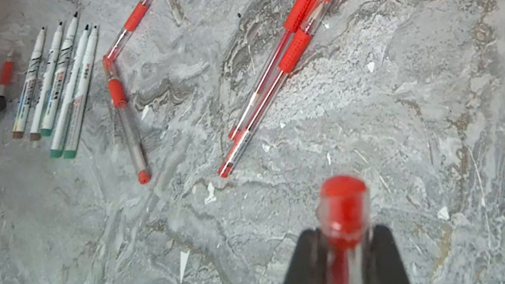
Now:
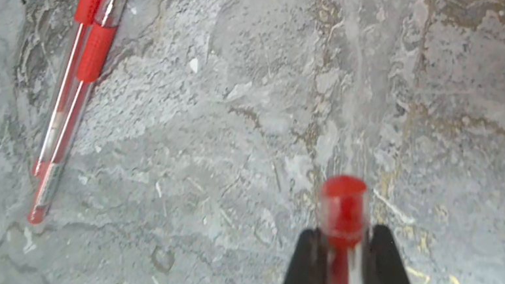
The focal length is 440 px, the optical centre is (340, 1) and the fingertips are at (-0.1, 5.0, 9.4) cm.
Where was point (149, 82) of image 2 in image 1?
[332, 77]
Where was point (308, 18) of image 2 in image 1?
[467, 37]
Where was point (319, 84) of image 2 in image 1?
[472, 85]
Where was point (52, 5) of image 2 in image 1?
[261, 19]
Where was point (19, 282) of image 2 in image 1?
[196, 227]
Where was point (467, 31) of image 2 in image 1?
out of view
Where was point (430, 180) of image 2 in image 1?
out of view
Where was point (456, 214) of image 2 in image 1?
out of view
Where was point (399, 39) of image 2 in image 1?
out of view
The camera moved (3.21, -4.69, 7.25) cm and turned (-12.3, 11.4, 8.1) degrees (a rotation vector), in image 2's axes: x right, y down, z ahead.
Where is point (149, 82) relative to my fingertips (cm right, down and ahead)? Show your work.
Same point in image 1: (332, 77)
Lens distortion: small
Corrected for the turn = (332, 77) rotated by (12.3, -11.4, -8.1) degrees = (248, -11)
Disparity in x = 248 − 149 = 99 px
Pixels from centre = 248 − 340 = -92 px
Depth = (focal length × move right − pixels from centre × move ahead) / disparity = (440 × 3.21 − (-92) × 7.25) / 99 = (1412.4 − (-667)) / 99 = 2079.4 / 99 = 21.0 cm
Right of the camera ≈ -9.1 cm
Down from the camera ≈ 3.6 cm
Offset = (right, down, depth) − fingertips = (-9.1, 3.6, 21.0) − (-0.1, 5.0, 9.4) = (-9.0, -1.4, 11.6) cm
If I closed now, would that point be between the fingertips? no
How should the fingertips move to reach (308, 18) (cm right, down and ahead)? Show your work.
Same point in image 1: (467, 37)
Lens distortion: small
Corrected for the turn = (467, 37) rotated by (12.3, -11.4, -8.1) degrees = (374, -69)
Disparity in y = -69 − 18 = -87 px
Pixels from centre = -69 − 1 = -70 px
Depth = (focal length × move down − pixels from centre × move ahead) / disparity = (440 × (-4.69) − (-70) × 7.25) / (-87) = (-2063.6 − (-507.5)) / (-87) = -1556.1 / (-87) = 17.9 cm
Right of the camera = (x − centre x) × depth / focal length = (308 − 340) × 17.9 / 440 = -1.3 cm
Down from the camera = (y − centre y) × depth / focal length = (18 − 1) × 17.9 / 440 = 0.7 cm
Offset = (right, down, depth) − fingertips = (-1.3, 0.7, 17.9) − (-0.1, 5.0, 9.4) = (-1.2, -4.3, 8.5) cm
If I closed now, would that point be between the fingertips? no
